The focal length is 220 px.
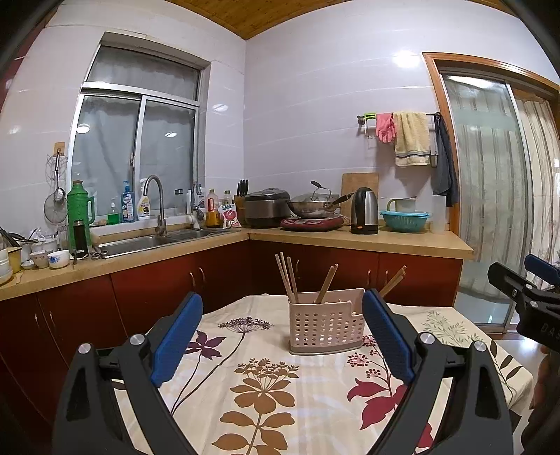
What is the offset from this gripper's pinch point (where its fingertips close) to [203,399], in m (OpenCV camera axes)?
(-0.151, 0.286, 0.178)

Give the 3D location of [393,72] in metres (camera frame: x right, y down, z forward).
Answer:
(0.804, -1.163, 1.037)

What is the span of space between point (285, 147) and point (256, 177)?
37.5 centimetres

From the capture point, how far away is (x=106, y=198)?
1092 millimetres

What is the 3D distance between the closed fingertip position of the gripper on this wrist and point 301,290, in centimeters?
98.1

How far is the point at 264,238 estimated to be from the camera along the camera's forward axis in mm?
1159

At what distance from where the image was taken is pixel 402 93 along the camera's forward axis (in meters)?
1.052

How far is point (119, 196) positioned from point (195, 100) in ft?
3.676

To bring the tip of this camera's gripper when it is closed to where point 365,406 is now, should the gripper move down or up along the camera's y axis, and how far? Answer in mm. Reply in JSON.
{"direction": "down", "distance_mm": 281}

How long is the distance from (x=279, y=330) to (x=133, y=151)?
1515 mm

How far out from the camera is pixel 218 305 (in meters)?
1.037

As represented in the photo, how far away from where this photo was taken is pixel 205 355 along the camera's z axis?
0.448 metres

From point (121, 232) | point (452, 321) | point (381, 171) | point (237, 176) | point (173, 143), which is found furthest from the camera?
point (237, 176)

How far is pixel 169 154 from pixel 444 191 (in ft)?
6.471

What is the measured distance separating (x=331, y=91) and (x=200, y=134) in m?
1.117

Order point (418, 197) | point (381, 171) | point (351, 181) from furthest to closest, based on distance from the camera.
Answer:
point (351, 181) → point (381, 171) → point (418, 197)

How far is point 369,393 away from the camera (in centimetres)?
31.1

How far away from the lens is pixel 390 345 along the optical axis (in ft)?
0.257

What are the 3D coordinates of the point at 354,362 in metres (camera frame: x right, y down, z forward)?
(0.171, 0.296, 0.414)

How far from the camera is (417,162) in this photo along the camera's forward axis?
1028mm

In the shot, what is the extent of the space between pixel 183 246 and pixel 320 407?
0.811 meters

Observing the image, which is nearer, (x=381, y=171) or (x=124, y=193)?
(x=124, y=193)

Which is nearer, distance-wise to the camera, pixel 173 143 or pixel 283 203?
pixel 283 203

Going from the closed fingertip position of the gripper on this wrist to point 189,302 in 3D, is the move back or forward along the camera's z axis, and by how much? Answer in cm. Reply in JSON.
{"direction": "back", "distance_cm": 3.1}

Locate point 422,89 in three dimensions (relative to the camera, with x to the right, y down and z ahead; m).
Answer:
(0.962, -0.992, 0.957)

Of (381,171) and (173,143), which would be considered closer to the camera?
(381,171)

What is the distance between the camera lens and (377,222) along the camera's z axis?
1.016 meters
